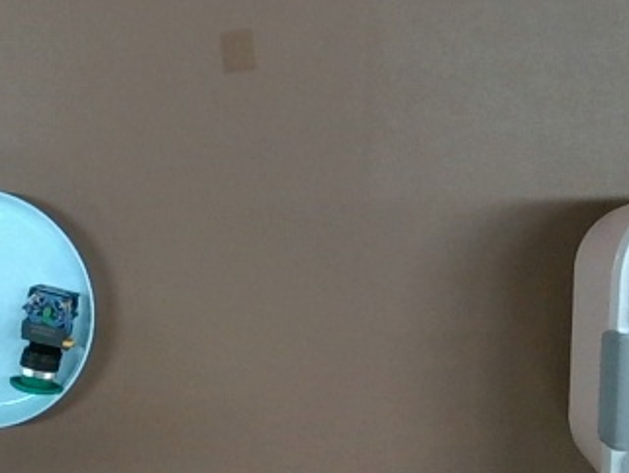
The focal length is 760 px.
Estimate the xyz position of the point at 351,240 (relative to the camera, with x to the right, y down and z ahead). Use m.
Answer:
(0.026, 0.004, 0.569)

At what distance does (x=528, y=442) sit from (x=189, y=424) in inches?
10.06

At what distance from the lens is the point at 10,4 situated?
0.547 metres

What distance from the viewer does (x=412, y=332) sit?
57.6 cm

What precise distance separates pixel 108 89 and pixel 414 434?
34.5cm

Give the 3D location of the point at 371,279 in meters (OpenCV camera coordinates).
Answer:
(0.040, 0.033, 0.572)

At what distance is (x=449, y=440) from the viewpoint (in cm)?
58.2

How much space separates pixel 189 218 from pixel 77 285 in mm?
99

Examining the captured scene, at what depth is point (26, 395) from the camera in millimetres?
557

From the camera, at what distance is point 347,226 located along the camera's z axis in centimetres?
56.9

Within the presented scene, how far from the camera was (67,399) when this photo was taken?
56.6cm

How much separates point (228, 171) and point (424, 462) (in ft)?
0.867

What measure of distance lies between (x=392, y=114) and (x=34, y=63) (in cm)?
26.6

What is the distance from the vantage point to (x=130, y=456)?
0.571 m

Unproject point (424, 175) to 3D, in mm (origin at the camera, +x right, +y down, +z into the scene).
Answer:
(77, -43, 569)

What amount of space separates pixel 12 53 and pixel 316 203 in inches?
9.88

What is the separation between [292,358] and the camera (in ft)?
1.878

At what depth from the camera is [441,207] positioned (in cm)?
57.1
